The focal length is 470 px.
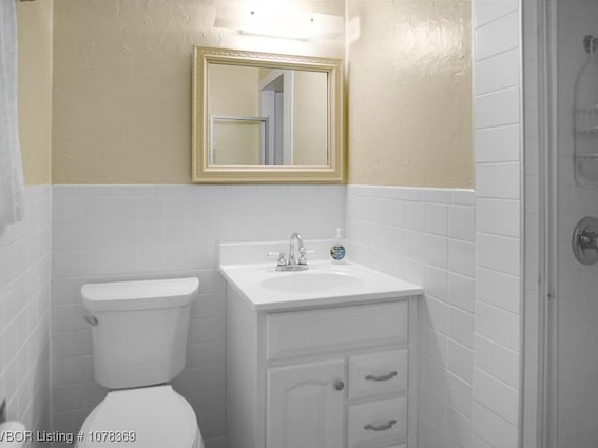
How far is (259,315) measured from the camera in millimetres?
1572

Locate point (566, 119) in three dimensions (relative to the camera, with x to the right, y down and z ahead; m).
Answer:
(0.66, -0.26, 1.14)

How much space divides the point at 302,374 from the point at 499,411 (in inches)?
24.5

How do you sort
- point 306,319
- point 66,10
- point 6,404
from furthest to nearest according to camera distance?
point 66,10
point 306,319
point 6,404

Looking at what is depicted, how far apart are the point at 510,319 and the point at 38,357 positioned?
165cm

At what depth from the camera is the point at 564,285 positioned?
117cm

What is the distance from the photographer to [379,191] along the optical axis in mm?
2034

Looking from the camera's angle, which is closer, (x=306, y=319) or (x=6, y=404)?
(x=6, y=404)

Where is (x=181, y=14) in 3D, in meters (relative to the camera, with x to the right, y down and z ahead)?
(-0.52, -0.94, 2.12)

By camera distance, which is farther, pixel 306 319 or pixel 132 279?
pixel 132 279

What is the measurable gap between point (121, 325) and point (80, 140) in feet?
2.63

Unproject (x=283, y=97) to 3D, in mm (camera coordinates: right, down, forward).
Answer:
(-74, -595, 2215)

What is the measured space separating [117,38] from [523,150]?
170 centimetres

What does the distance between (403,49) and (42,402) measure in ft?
6.47

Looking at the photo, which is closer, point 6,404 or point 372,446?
point 6,404

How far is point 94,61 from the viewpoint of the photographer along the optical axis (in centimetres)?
202

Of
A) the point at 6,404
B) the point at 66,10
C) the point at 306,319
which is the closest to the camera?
the point at 6,404

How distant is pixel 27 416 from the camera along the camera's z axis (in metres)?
1.60

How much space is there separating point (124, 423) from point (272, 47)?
1695 millimetres

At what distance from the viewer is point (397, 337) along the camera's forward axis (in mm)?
1708

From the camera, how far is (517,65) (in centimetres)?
126

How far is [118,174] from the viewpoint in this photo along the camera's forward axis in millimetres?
2068

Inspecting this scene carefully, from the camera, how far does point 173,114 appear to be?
2120 millimetres
